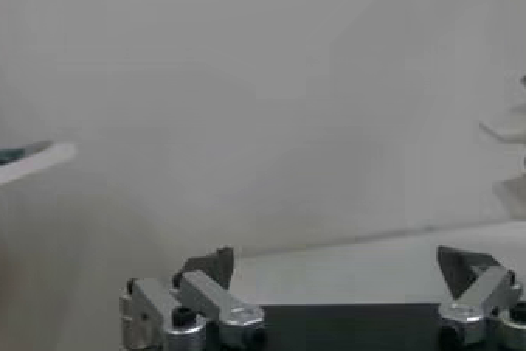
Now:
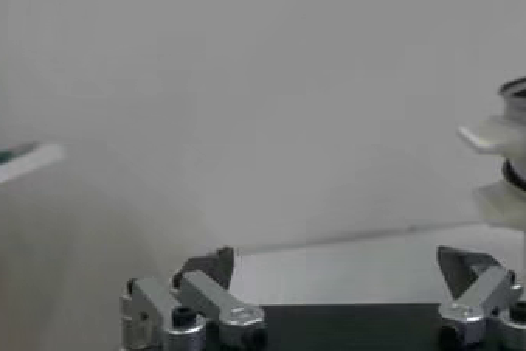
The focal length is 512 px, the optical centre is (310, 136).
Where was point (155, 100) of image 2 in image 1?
[168, 98]
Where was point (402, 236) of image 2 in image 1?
[419, 235]
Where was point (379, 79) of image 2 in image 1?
[394, 75]
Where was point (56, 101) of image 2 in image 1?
[69, 100]
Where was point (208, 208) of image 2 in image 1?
[221, 208]
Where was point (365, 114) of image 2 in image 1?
[380, 110]
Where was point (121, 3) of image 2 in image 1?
[133, 1]
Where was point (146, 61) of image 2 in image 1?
[158, 59]
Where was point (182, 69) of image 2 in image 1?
[194, 66]
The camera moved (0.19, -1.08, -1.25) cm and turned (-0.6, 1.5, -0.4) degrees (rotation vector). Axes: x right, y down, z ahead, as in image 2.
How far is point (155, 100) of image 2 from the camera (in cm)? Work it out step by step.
Match in image 1: (168, 98)
Lens distortion: small
With the camera's turn undone = (168, 98) rotated by (0.6, -1.5, 0.4) degrees = (154, 91)
Shift in y = 91 − 100 = -9 px, too small to triangulate
Depth ≈ 73.3 cm
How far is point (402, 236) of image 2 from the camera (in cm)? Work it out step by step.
Match in image 1: (419, 235)
Lens distortion: small
With the camera's turn undone = (419, 235) rotated by (0.6, -1.5, 0.4) degrees = (404, 230)
Shift in y = 230 − 236 = -6 px, too small to triangulate
Depth ≈ 71.9 cm
